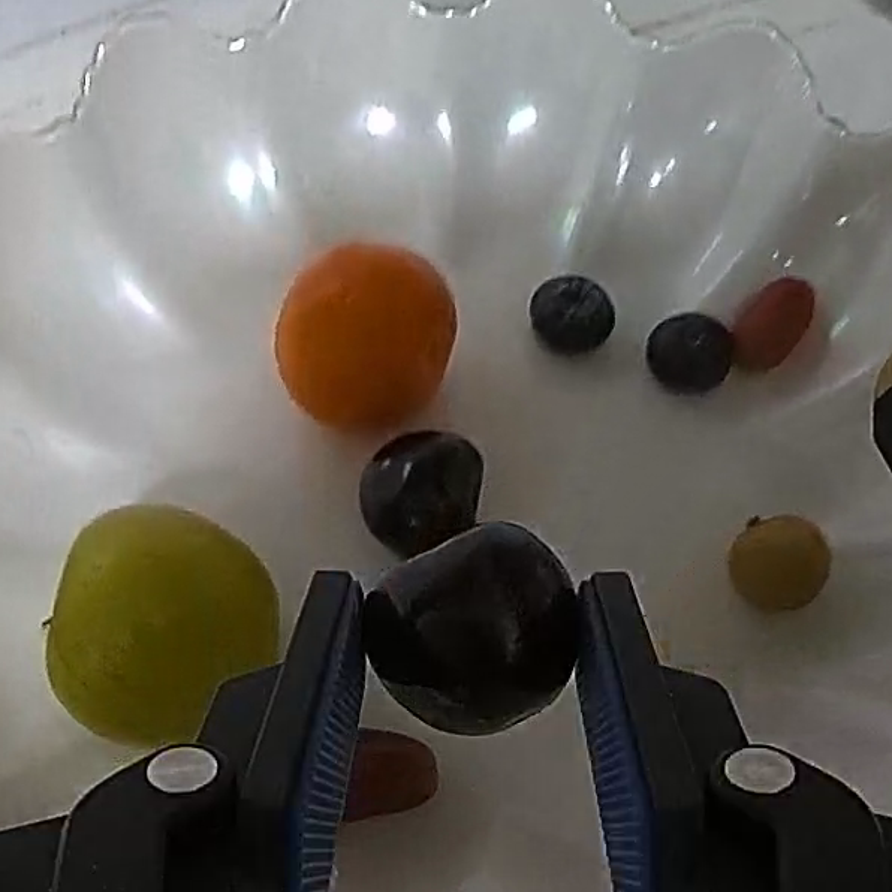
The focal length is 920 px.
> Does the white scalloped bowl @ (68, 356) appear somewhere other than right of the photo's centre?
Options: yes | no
yes
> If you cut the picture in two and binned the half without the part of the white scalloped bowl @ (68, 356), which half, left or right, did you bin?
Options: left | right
right
